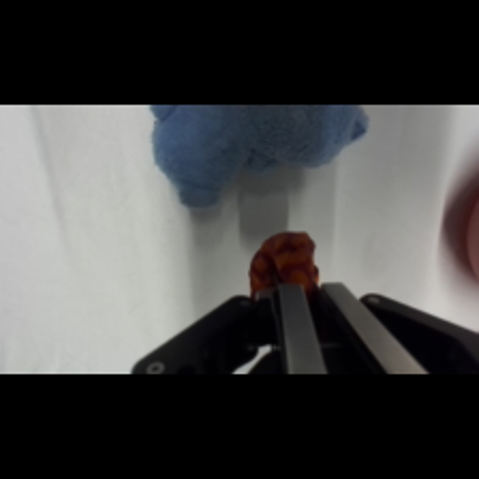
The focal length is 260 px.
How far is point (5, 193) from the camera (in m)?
0.238
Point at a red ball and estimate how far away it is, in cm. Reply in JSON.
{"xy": [285, 261], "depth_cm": 13.6}
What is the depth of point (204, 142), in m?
0.160
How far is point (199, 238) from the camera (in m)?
0.250
